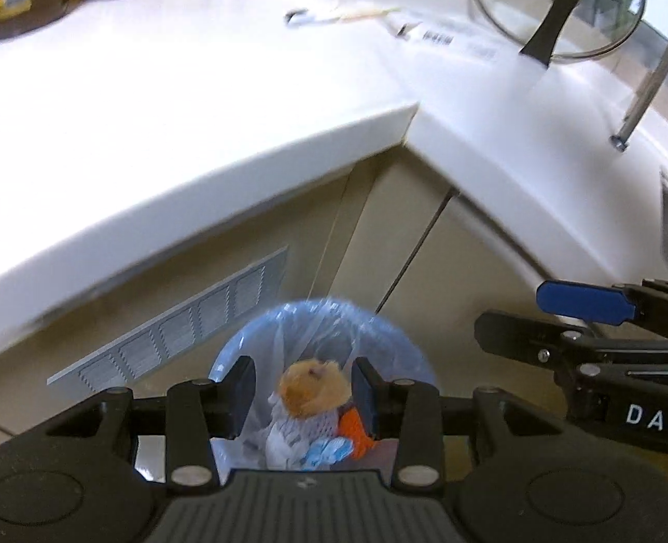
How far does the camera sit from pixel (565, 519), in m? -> 0.045 meters.
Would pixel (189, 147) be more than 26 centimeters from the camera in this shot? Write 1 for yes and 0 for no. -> 0
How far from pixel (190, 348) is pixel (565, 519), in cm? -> 34.1 centimeters.
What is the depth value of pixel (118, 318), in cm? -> 23.1 centimeters.
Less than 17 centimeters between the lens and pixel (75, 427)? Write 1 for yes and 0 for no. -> 1
